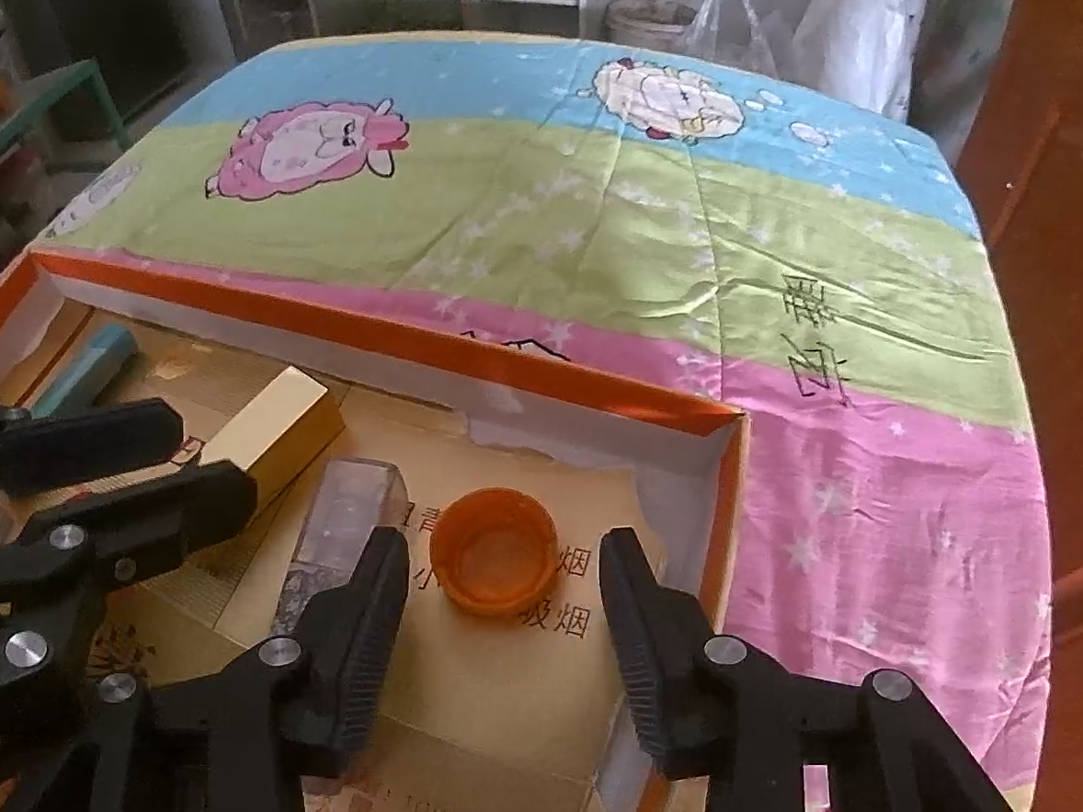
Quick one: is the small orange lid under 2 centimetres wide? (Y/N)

N

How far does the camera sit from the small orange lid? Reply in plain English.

13.6 centimetres from the camera.

